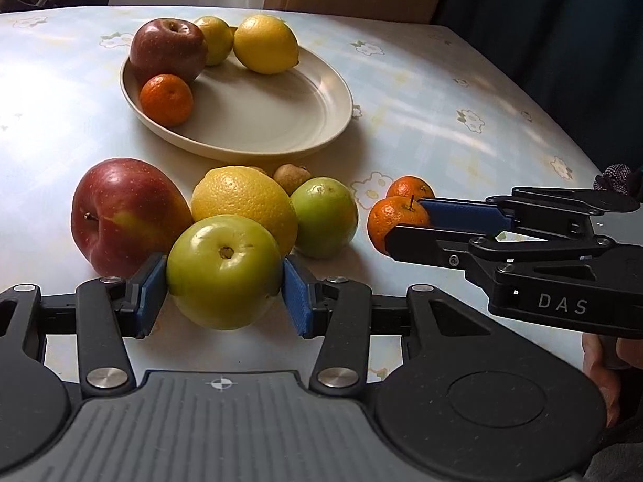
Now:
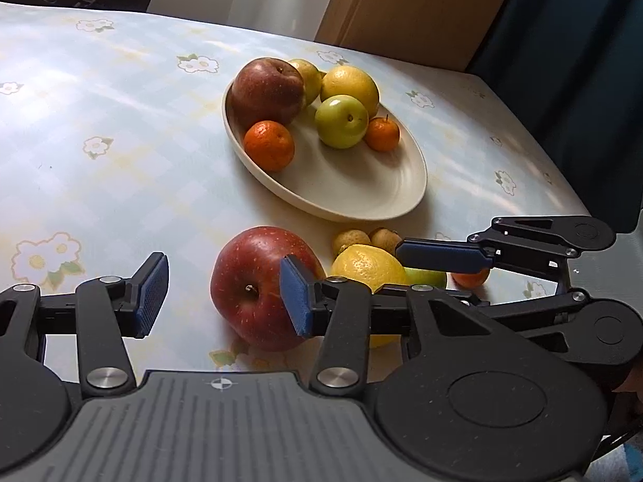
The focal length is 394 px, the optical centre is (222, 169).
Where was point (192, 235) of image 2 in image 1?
hidden
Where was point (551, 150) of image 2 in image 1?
[534, 92]
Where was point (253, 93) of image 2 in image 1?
[143, 52]
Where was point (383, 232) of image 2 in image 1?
[285, 167]
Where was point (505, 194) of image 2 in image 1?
[470, 132]
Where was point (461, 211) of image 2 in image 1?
[408, 149]
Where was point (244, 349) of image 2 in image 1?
hidden
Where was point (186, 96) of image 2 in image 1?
[101, 68]
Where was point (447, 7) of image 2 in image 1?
out of view
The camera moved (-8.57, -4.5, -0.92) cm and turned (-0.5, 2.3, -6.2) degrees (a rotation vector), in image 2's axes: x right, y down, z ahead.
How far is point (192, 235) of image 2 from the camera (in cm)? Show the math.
In image 1: hidden, so can't triangulate
Depth ≈ 25.6 cm
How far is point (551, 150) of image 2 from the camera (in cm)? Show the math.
In image 1: (534, 92)
Lens distortion: too large to triangulate
Depth ≈ 54.7 cm
